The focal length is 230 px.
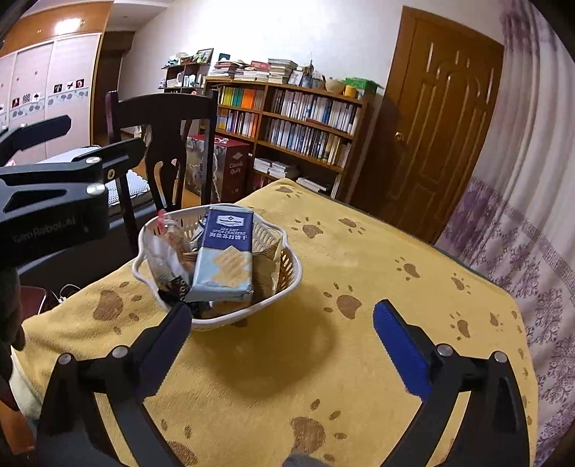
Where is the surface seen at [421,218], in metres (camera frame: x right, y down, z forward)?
(1.012, -0.119, 1.516)

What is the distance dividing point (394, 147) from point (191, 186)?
1758mm

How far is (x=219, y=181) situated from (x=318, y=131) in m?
0.87

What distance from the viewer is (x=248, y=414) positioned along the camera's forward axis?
163 millimetres

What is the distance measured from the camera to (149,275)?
18.5 cm

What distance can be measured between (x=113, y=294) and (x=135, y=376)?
0.22 meters

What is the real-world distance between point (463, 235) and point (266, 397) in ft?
4.64

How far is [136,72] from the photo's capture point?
2.85 meters

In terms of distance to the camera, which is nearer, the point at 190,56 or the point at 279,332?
the point at 279,332

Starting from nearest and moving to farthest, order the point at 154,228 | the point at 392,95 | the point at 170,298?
1. the point at 170,298
2. the point at 154,228
3. the point at 392,95

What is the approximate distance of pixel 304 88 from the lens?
141.7 cm

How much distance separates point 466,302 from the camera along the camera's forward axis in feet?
1.16

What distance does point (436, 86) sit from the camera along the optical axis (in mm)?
1090

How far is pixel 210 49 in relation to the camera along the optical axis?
190.4 cm

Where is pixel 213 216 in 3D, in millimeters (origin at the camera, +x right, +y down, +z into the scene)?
(-82, -19, 244)

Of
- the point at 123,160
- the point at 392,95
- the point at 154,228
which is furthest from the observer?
the point at 392,95

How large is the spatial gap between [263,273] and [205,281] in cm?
6.9

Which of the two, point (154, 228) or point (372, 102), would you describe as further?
point (372, 102)

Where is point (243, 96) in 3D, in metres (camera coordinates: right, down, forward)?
(-0.391, -1.243, 1.784)

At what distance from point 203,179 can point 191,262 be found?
68.1cm

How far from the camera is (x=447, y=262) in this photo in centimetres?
46.2

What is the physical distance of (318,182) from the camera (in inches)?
70.71

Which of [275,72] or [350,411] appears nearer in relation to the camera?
[350,411]
